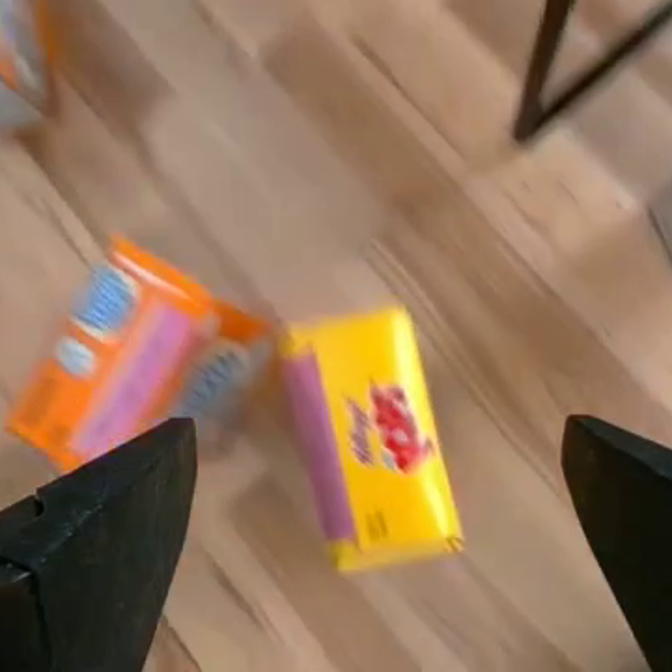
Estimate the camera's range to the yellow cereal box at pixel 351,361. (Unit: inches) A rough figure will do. 7 inches
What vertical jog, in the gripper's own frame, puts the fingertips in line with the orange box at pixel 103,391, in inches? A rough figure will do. 1 inch down
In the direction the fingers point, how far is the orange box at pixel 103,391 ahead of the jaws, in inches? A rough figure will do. 3 inches
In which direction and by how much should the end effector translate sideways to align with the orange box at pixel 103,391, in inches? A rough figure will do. 3 inches left
